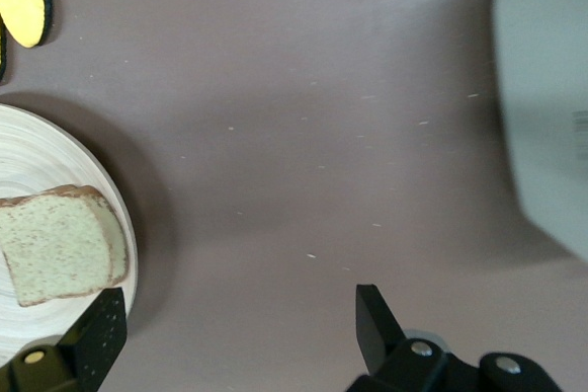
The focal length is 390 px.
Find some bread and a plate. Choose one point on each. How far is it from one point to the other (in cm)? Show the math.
Bread: pixel (60, 235), depth ≈ 37.8 cm
Plate: pixel (2, 151), depth ≈ 39.7 cm
Gap in the image plane ≈ 10.7 cm
Depth gap = 39.7 - 37.8 = 1.9 cm
Distance = sqrt(gap in the image plane^2 + depth gap^2) = sqrt(10.7^2 + 1.9^2) = 10.9 cm
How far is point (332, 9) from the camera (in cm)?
34.8
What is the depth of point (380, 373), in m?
0.09
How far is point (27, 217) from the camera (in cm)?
37.5
